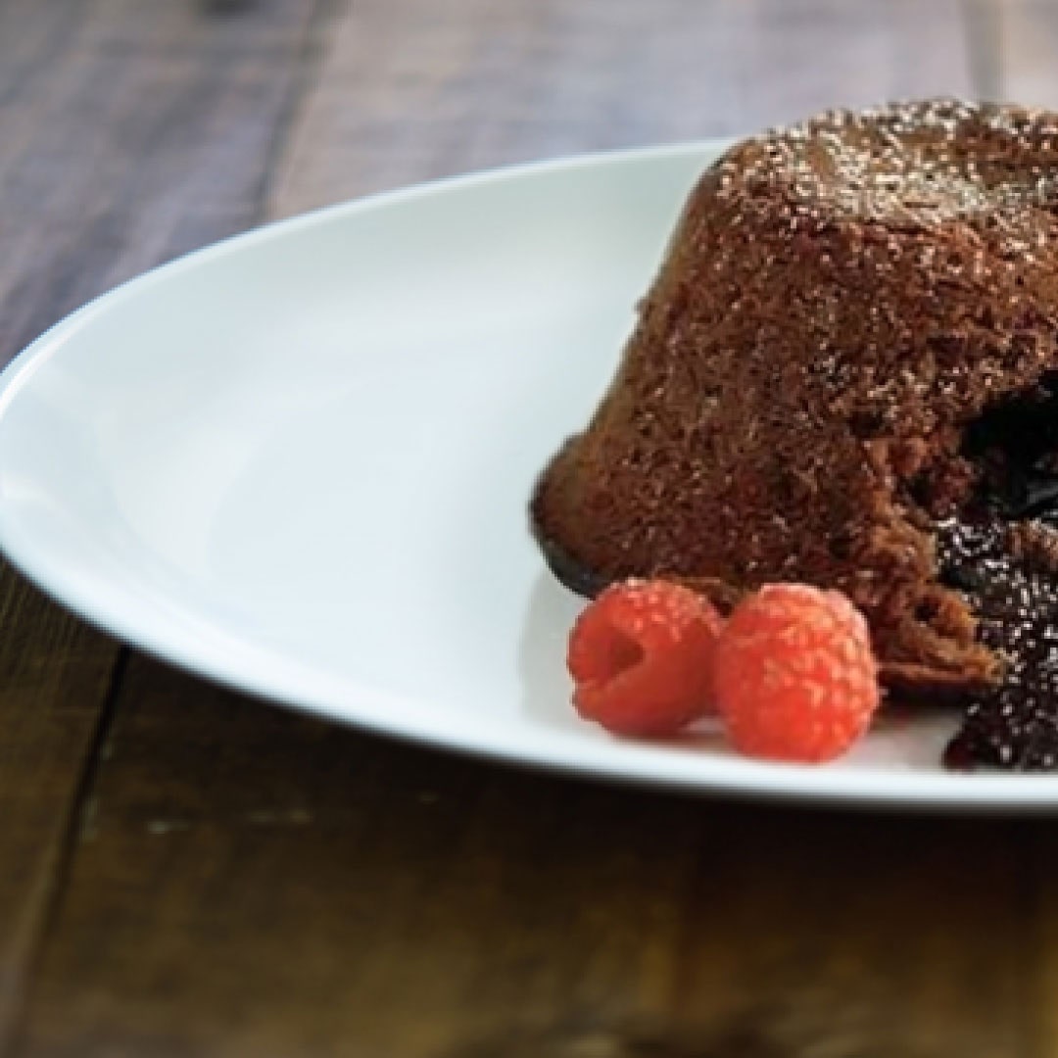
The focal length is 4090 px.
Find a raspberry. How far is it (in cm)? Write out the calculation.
Position in the image: (796, 674)
Opposite edges: (794, 584), (796, 761)
Size in pixels = √((796 − 794)² + (761 − 584)²) = 177 px
True size ≈ 2.0 cm
Depth = focal length × true size / size in pixels = 4090 × 2.0 / 177 = 46.2 cm
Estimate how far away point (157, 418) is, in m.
0.548
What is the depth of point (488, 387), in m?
0.583
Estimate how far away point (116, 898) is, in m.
0.443
